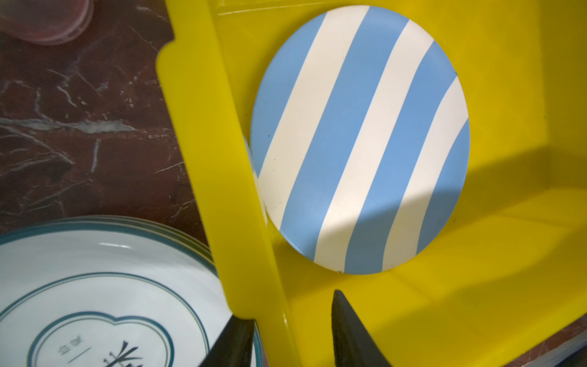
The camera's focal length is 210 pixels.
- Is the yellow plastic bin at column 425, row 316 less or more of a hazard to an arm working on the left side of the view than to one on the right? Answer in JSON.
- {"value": "less"}
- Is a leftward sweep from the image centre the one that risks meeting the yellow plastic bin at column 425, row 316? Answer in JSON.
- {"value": "no"}
